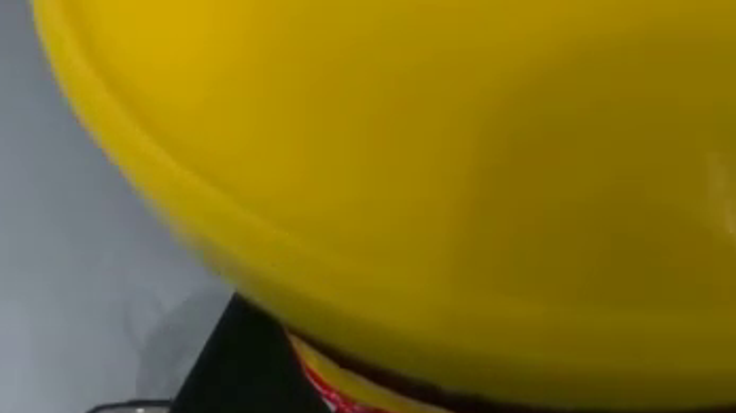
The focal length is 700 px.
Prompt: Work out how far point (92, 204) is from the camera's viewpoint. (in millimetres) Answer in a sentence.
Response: The distance between the lens and point (92, 204) is 1397 mm.

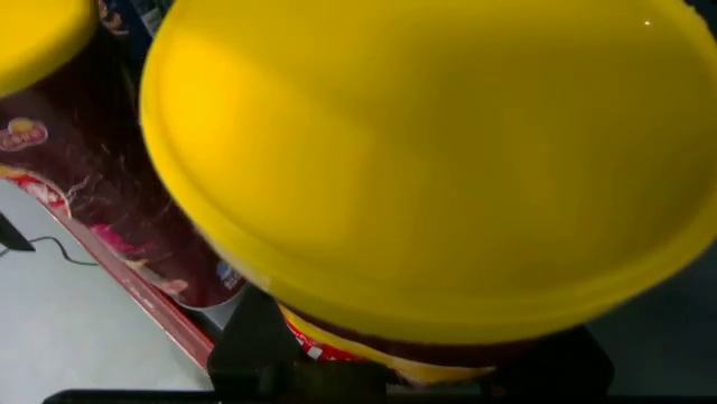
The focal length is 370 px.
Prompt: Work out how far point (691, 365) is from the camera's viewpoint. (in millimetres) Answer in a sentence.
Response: The distance between the lens and point (691, 365) is 240 mm.

